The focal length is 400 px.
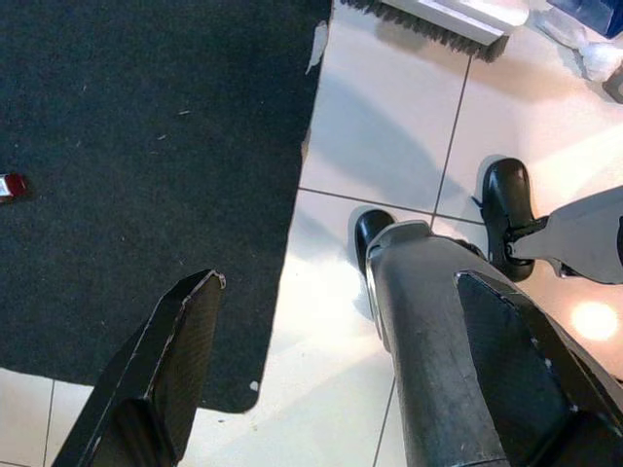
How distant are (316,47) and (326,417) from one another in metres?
0.59

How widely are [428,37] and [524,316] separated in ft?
1.99

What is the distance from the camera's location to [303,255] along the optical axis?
61.6 centimetres

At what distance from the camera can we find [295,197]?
0.61m

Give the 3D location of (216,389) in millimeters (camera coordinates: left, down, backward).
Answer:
(157, 264, -641)

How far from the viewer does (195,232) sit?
0.61m

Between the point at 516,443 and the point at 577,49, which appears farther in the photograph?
the point at 577,49

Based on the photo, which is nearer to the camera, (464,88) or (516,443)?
(516,443)

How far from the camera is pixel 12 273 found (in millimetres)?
631

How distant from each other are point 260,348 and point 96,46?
0.53m

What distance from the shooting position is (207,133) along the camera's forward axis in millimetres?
600

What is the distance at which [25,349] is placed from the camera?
639 millimetres

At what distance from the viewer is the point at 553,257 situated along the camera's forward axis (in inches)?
18.01

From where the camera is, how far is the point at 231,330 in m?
0.63

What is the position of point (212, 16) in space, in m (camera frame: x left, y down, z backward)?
(0.149, -0.320, -0.586)

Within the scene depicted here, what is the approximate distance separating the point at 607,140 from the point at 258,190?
21.44 inches

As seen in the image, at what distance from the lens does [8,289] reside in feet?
2.08

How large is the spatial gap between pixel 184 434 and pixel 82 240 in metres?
0.64

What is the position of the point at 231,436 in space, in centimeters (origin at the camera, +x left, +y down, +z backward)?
(13.6, 34.8, -65.2)

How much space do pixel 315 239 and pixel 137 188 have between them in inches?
11.38

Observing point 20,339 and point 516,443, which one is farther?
point 20,339
